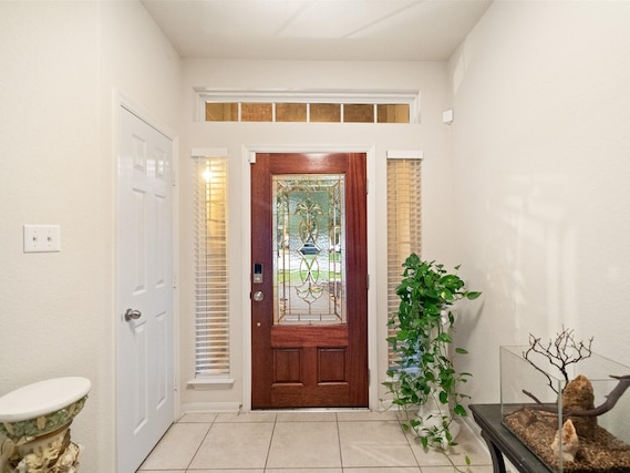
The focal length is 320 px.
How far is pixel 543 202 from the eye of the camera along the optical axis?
1.54 meters

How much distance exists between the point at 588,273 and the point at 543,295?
30 centimetres

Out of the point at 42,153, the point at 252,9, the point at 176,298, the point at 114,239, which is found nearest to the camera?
the point at 42,153

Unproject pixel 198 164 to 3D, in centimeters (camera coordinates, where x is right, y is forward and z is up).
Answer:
(-93, 262, 58)

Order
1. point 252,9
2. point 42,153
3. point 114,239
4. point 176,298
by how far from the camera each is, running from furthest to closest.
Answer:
point 176,298
point 252,9
point 114,239
point 42,153

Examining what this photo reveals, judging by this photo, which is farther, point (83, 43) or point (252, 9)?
point (252, 9)

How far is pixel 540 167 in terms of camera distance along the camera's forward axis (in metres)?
1.56

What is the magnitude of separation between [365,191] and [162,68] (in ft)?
5.61

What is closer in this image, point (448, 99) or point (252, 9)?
point (252, 9)

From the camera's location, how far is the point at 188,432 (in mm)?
2312

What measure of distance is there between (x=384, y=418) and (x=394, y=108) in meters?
2.48

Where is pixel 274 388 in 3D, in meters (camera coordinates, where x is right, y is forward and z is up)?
(-0.32, 2.59, -1.21)

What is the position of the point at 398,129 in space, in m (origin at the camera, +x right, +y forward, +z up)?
(0.68, 2.61, 0.87)

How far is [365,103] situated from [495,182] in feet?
4.14

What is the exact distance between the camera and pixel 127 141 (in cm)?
185

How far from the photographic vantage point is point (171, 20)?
216 centimetres

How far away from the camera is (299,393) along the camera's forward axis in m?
2.59

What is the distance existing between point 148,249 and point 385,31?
2.16 m

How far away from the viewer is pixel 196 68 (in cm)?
262

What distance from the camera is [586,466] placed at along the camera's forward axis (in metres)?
0.90

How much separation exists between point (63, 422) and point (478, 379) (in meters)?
2.24

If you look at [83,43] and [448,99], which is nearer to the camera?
[83,43]

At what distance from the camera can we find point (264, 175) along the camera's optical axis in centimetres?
261
